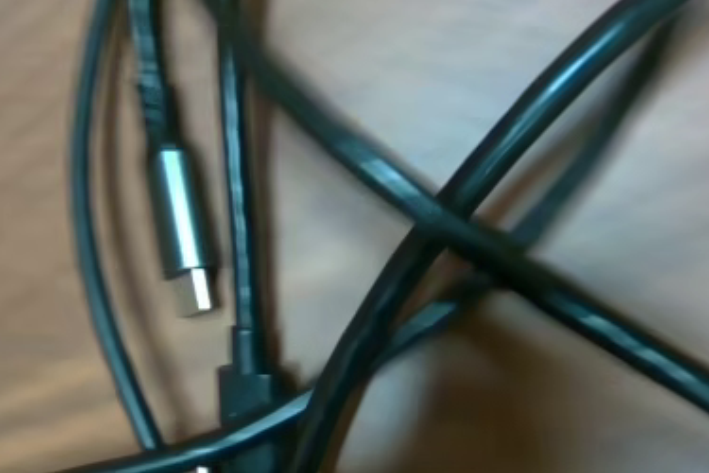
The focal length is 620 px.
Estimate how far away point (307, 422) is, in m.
0.10
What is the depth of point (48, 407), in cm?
11.9
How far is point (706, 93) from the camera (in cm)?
8.9
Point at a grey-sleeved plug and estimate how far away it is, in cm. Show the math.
Position in the image: (180, 224)
Endpoints: (166, 147), (197, 312)
Span in pixels = sqrt((197 - 166)^2 + (312 - 147)^2) = 168 px
True span: about 3.0 cm
Distance from the camera = focal length * true span / span in pixels = 620 * 3.0 / 168 = 11.1 cm
